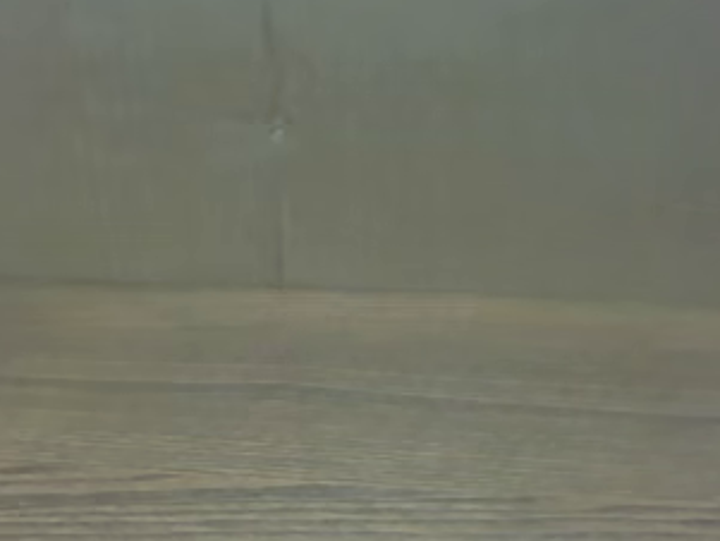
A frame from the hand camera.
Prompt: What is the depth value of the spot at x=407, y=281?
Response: Around 64 centimeters.

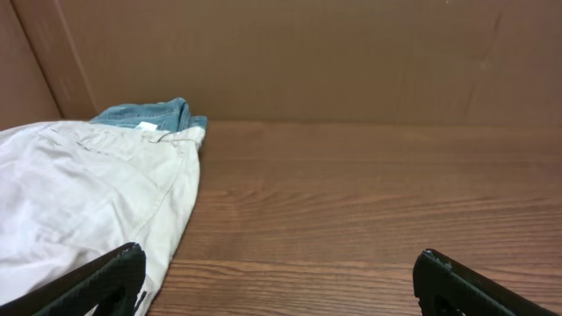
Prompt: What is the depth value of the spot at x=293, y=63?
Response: Around 57 centimeters.

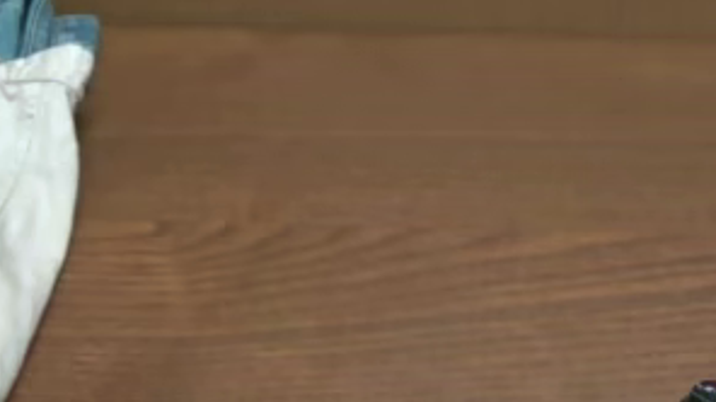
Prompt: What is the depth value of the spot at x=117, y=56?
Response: Around 58 centimeters.

